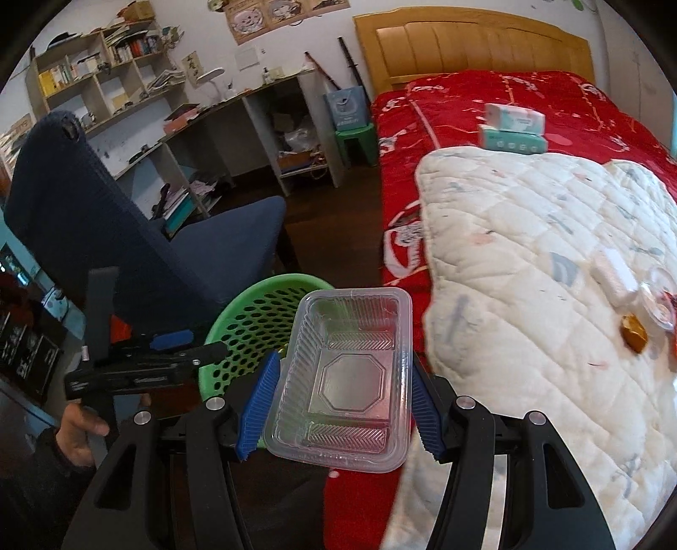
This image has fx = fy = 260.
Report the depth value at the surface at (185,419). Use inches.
3 in

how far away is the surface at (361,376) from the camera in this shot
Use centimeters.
12 cm

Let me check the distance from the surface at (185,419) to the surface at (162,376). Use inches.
5 in

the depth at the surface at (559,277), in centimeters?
19 cm

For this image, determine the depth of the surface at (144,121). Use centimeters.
128 cm

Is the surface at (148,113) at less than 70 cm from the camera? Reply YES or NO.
NO

